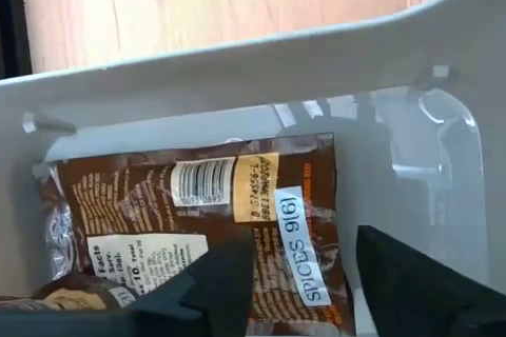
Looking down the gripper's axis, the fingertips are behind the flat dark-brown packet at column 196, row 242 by 0.3 in.
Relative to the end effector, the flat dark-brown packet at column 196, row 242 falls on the left.
